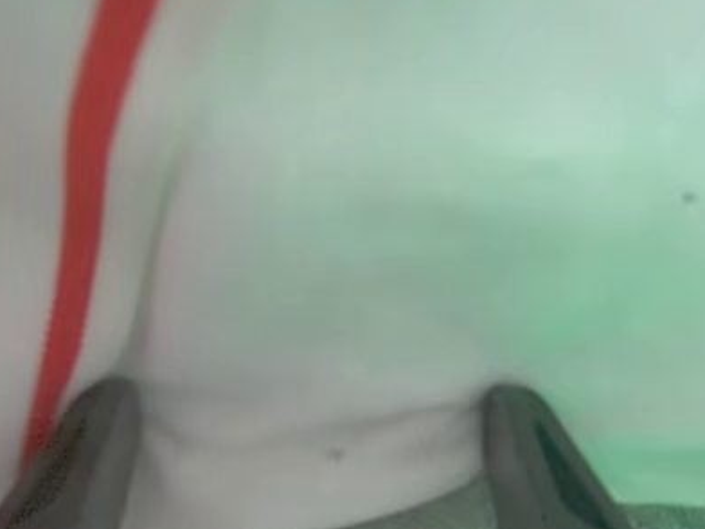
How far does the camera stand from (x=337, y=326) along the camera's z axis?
9.0 centimetres

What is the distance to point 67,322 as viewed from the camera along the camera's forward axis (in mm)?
89

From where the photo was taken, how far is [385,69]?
0.084 m

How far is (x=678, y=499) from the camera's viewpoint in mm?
98

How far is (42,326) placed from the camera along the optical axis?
8.8 cm

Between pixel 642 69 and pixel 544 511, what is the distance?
0.042 metres

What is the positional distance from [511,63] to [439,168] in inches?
0.47

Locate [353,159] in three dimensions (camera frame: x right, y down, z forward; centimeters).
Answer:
(0.0, -1.0, 8.4)

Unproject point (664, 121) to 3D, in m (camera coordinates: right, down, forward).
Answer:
(0.030, -0.014, 0.087)

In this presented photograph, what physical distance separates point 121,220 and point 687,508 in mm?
68

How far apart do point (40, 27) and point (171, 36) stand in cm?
1.2

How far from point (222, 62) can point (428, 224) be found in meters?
0.025

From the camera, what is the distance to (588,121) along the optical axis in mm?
86

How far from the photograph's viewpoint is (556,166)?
8.6 cm

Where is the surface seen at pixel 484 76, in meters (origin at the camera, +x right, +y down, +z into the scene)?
(0.012, -0.018, 0.085)

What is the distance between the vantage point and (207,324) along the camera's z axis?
89mm

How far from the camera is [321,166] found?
0.276ft
